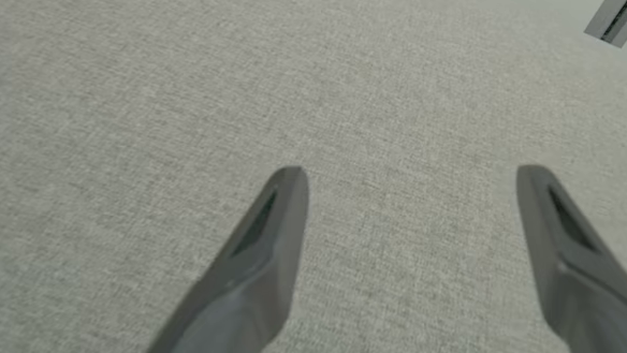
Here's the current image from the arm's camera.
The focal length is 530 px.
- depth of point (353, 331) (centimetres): 17
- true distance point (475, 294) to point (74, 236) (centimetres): 13
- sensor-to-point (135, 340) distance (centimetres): 16
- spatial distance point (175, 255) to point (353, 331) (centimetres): 6
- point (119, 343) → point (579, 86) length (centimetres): 29
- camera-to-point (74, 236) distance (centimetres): 18
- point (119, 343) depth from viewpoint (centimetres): 16
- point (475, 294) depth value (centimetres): 19
